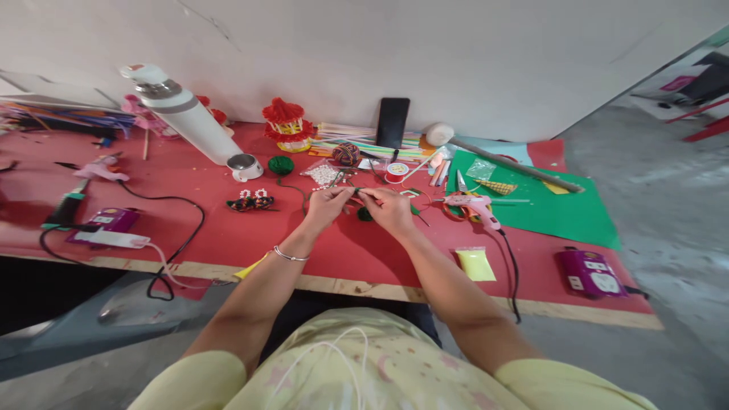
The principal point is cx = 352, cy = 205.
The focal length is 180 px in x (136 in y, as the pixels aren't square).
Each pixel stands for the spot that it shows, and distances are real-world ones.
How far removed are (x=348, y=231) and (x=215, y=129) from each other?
0.419 metres

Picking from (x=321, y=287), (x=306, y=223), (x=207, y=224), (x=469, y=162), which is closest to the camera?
(x=306, y=223)

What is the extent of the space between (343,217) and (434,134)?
1.319ft

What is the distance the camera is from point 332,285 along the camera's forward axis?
333mm

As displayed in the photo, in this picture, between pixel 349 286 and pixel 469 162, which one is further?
pixel 469 162

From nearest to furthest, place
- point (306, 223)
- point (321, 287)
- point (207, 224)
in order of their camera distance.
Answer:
point (306, 223) < point (321, 287) < point (207, 224)

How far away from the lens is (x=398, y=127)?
1.604 ft

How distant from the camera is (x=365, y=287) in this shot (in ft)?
1.088

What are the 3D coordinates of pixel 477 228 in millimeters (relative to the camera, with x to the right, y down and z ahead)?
(280, 69, 401)

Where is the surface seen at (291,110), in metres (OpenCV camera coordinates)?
(-0.139, -0.289, 0.411)

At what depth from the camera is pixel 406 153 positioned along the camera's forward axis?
509 millimetres

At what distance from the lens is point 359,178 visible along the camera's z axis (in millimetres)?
474

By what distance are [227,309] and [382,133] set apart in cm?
58.5

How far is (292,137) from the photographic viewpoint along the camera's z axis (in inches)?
18.14

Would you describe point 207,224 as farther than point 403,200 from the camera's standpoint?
Yes

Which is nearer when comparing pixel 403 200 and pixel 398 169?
pixel 403 200

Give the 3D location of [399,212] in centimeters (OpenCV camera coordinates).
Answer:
(7.9, 1.6, 30.0)

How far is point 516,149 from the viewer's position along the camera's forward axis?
54.4cm

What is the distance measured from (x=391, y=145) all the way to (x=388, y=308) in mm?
551

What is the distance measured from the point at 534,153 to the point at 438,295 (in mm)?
619

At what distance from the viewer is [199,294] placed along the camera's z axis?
0.930 m

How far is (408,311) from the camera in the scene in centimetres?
40.5

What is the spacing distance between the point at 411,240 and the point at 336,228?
0.163 meters
